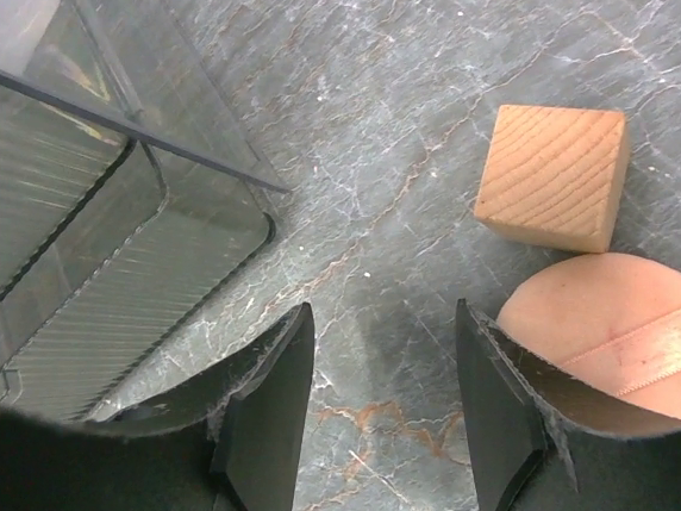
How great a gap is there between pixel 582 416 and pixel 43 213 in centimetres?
15.1

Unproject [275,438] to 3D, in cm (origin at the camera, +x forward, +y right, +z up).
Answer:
(9.9, -1.2, -3.5)

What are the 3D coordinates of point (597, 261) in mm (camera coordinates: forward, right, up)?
(126, 66, -2)

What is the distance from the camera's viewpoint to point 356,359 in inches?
6.66

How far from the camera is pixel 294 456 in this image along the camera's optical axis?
0.393 feet

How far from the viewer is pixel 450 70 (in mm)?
167

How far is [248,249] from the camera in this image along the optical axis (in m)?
0.18

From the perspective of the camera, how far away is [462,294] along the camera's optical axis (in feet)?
0.50

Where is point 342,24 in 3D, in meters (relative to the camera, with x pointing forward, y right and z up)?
(0.194, 0.001, 0.087)

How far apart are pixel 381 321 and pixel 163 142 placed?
0.274ft

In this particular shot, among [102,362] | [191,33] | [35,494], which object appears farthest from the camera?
[191,33]

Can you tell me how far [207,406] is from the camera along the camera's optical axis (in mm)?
79

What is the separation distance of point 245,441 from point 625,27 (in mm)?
147

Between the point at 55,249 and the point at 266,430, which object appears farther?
the point at 55,249

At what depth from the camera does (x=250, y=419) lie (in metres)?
0.08

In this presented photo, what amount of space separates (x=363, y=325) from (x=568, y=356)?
2.65 inches

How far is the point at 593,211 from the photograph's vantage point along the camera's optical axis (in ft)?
0.36

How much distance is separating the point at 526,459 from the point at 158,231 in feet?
0.39

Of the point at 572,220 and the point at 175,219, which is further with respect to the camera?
the point at 175,219

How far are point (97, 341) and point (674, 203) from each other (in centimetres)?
18.7

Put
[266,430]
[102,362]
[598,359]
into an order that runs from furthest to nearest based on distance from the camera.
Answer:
[102,362] > [598,359] > [266,430]

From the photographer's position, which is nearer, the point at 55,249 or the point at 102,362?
the point at 55,249

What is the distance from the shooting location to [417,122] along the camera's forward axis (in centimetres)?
17.1
